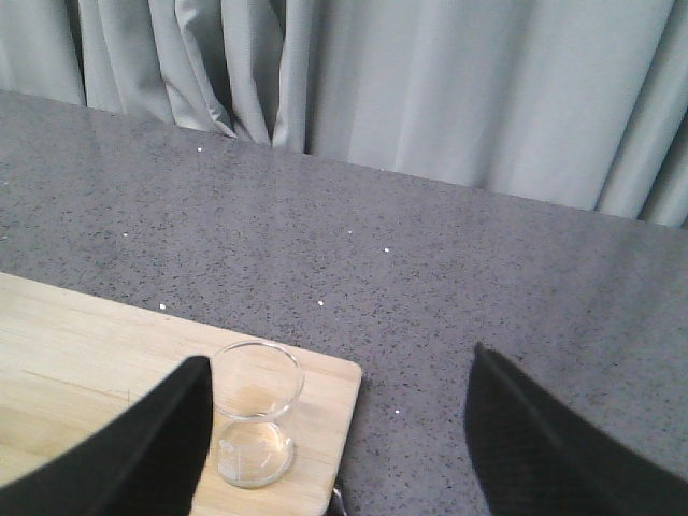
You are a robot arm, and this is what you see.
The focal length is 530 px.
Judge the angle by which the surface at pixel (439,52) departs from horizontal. 88 deg.
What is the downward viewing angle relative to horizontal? 36 deg.
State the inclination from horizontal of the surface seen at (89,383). 0 deg.
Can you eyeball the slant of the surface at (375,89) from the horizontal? 89 deg.
